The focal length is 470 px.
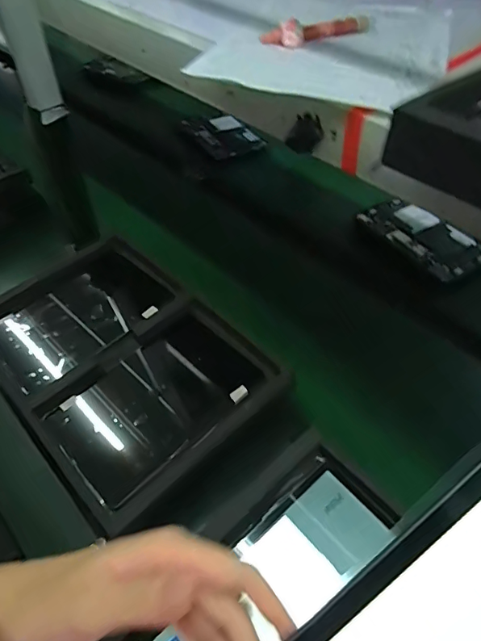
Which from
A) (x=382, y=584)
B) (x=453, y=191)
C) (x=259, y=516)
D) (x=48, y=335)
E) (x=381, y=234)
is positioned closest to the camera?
(x=382, y=584)

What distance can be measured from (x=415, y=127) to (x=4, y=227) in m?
0.855

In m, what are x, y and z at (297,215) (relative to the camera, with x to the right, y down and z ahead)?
(0.129, -0.239, 1.058)

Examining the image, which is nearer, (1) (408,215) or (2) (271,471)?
(2) (271,471)

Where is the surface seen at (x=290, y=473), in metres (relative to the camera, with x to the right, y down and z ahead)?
(0.055, 0.166, 0.506)

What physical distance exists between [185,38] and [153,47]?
0.051 meters

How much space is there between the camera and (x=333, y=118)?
14.65 inches

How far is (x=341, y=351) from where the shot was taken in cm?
77.1

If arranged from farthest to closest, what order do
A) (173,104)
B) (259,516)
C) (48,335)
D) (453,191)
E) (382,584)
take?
(173,104), (48,335), (259,516), (453,191), (382,584)

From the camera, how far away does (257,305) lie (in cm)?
75.4

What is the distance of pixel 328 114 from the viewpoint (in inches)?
14.65

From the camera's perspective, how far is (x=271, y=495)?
0.490m

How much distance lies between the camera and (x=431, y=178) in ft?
0.908

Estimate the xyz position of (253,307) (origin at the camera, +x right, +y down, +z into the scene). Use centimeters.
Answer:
(2.0, -2.0, 75.2)

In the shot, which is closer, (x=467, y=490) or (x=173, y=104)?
(x=467, y=490)

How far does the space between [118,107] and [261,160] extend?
66.5 cm

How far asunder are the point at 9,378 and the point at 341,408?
19.88 inches

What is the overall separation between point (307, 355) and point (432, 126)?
0.531m

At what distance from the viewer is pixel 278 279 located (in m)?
0.753

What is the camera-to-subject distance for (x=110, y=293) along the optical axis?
1.000 meters

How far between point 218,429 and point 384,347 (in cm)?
33.6

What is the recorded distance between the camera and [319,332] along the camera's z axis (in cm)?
77.0

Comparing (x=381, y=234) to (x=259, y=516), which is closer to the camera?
(x=259, y=516)
